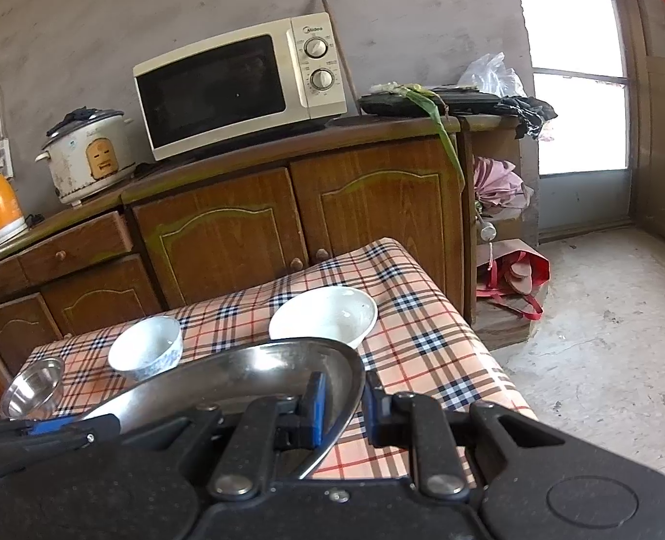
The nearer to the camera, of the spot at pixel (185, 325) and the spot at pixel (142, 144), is the spot at pixel (185, 325).
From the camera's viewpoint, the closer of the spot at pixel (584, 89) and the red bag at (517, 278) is the red bag at (517, 278).
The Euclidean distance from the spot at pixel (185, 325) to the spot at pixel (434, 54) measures 1.151 m.
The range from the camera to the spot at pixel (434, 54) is 1.074 m.
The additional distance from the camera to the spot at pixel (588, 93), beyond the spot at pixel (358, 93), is 0.216 m.
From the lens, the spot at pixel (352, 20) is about 1.004 m away.
